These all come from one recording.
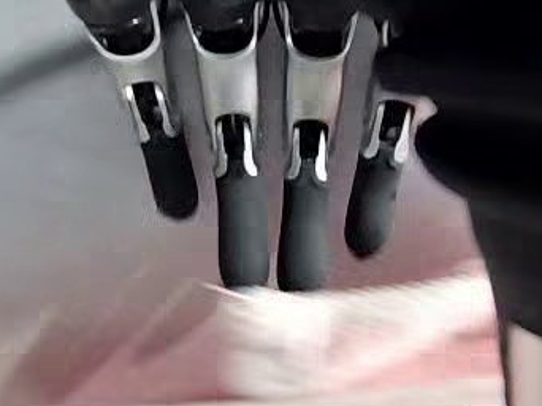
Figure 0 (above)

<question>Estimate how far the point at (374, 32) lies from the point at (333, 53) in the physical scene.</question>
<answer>0.020 metres</answer>
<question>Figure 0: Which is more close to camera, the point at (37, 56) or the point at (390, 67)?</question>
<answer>the point at (390, 67)</answer>
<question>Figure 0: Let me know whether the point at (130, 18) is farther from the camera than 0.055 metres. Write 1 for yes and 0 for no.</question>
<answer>1</answer>
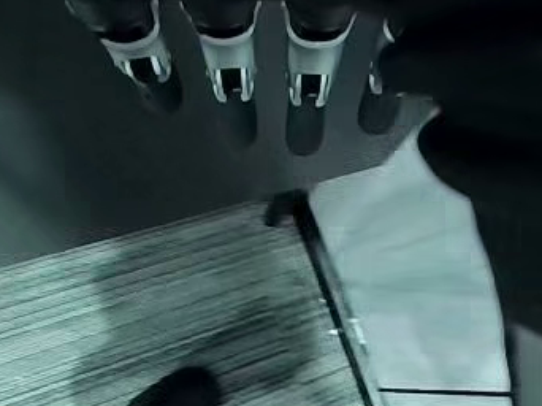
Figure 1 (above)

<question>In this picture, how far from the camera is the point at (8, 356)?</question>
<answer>0.610 metres</answer>
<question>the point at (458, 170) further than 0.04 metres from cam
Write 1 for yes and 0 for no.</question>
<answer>1</answer>
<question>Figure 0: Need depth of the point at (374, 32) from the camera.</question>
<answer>0.134 metres</answer>
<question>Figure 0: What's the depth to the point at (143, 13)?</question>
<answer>0.102 metres</answer>
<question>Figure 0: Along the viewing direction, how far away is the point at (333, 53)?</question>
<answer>0.122 metres</answer>
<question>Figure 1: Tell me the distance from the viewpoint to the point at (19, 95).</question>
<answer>0.204 metres</answer>
